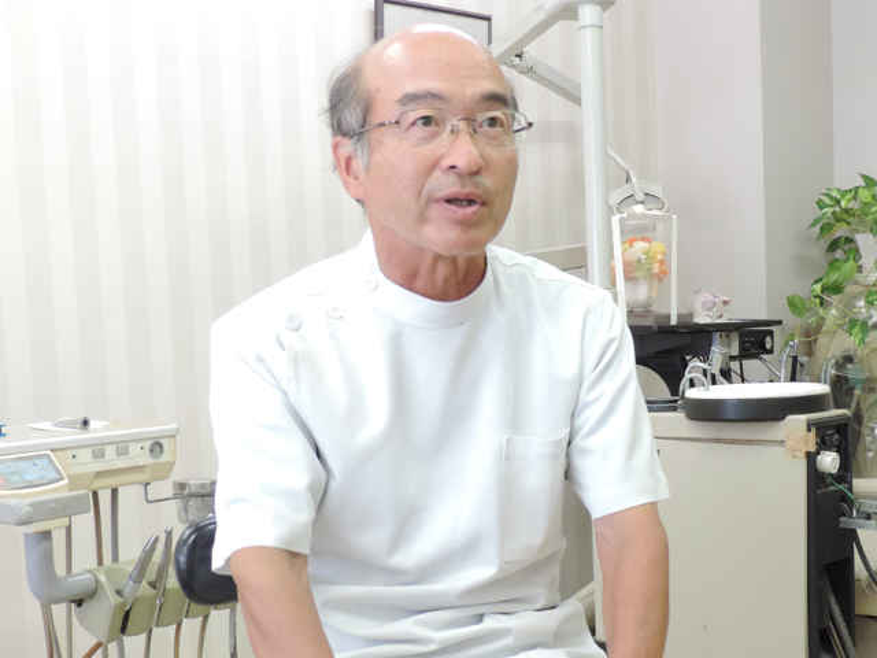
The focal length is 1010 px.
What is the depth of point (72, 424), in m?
1.690
